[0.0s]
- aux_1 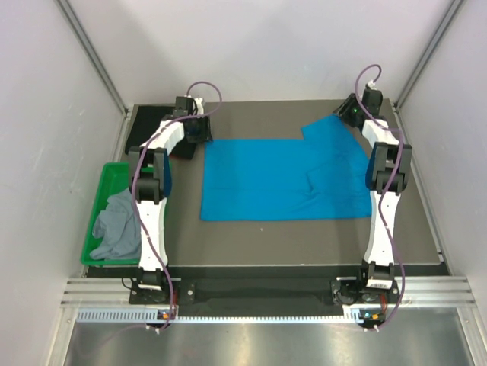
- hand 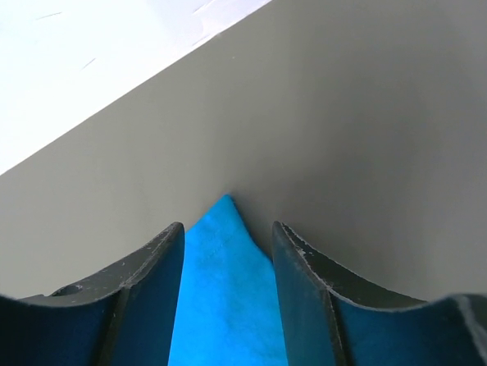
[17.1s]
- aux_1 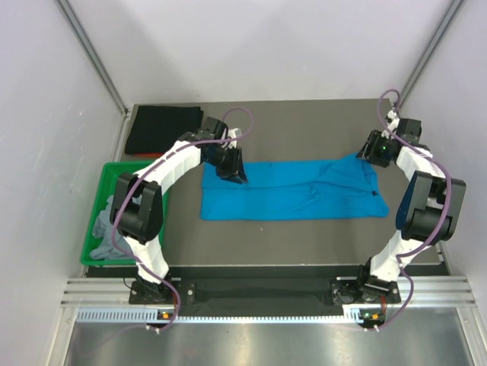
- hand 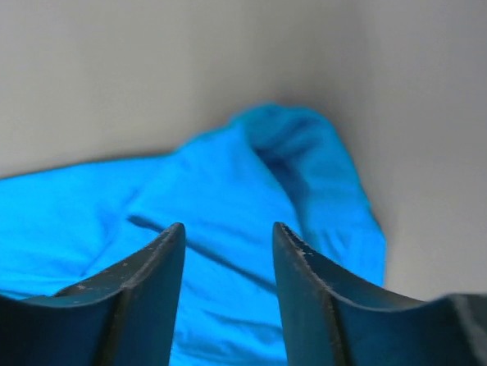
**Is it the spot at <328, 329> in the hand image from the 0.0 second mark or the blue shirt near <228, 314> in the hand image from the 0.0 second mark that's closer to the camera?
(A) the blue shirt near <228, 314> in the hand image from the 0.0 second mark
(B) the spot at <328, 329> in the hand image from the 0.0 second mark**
B

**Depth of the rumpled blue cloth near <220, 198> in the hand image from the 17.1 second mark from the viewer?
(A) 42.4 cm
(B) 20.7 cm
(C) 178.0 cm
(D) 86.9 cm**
B

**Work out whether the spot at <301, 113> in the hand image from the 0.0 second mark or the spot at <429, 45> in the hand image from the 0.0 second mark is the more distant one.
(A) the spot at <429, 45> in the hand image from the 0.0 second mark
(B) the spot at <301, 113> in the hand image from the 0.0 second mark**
B

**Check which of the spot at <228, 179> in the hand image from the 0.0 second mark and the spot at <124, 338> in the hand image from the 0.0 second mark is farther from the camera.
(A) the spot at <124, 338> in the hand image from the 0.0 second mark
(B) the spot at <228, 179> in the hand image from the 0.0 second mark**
B

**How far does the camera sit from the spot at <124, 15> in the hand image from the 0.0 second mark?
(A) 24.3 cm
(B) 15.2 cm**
B

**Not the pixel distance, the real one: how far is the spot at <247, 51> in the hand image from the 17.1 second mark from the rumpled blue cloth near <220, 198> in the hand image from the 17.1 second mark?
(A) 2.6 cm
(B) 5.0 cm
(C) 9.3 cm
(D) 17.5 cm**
C

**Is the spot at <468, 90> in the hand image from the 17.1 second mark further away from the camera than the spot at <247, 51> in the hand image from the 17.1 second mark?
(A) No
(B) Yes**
A

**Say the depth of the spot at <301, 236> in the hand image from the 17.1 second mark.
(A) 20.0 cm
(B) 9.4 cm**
A

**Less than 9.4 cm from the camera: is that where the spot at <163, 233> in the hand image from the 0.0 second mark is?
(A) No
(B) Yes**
A

